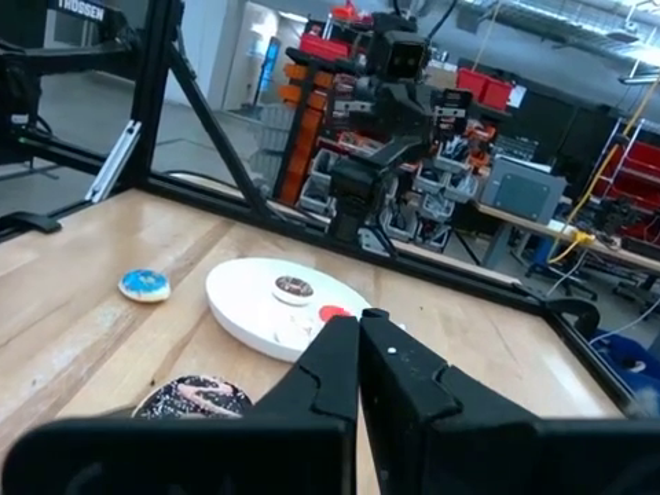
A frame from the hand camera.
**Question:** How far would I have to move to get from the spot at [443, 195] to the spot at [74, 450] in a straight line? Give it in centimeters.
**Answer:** Around 218.5 centimeters

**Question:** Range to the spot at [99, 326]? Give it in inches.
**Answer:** Around 14.6 inches

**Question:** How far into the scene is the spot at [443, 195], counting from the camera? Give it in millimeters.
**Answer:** Around 2132 millimeters

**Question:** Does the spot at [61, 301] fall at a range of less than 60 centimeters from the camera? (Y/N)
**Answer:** Y

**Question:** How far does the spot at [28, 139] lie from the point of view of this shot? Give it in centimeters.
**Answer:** Around 72.6 centimeters

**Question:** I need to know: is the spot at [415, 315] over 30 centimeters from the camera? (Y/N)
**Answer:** Y

